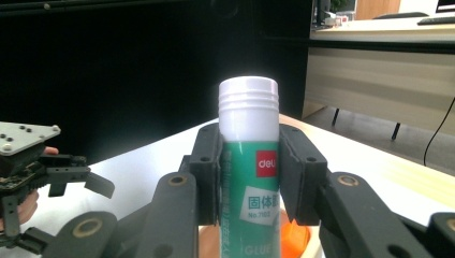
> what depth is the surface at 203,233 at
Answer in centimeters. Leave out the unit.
17.6
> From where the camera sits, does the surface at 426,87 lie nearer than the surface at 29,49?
Nope
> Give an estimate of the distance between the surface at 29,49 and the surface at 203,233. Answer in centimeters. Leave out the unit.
99.2
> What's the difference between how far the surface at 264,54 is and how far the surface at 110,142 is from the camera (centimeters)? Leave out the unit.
27.3
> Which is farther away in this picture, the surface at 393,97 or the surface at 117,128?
surface at 393,97
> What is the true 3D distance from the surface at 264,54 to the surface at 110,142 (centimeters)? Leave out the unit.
89.4
